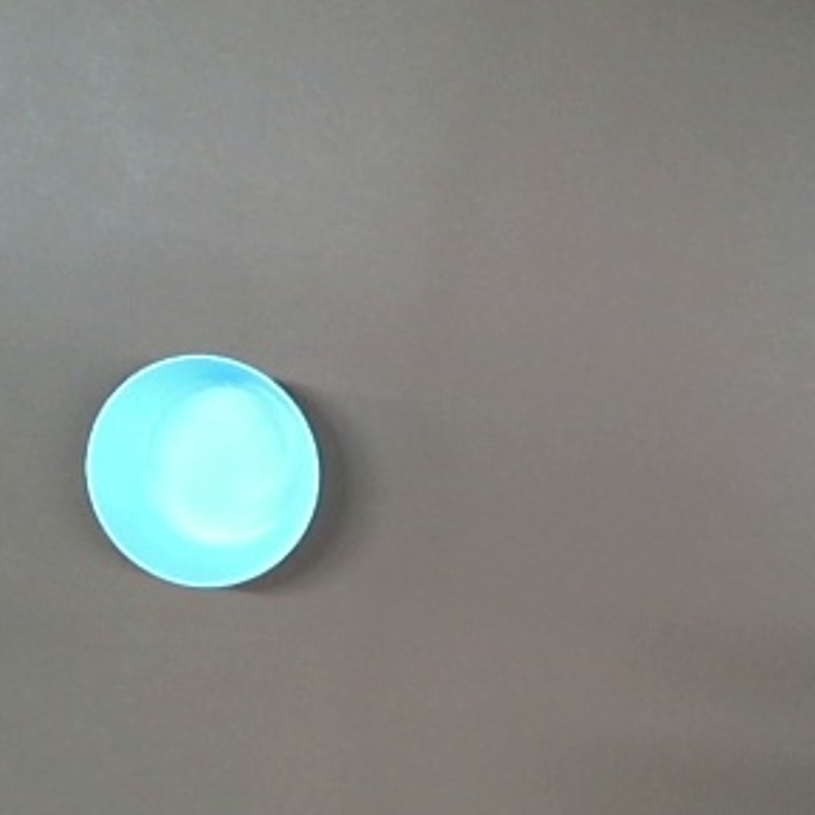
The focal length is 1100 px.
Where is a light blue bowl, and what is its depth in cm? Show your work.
Pixel: (204, 455)
Edges: (119, 387), (287, 555)
Size in the image = sqrt((287 - 119)**2 + (555 - 387)**2) = 238 px
True size ~ 12.3 cm
Depth = focal length * true size / size in the image = 1100 * 12.3 / 238 = 56.8 cm
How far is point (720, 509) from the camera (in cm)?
59.4
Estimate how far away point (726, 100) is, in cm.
56.8
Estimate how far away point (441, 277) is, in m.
0.58
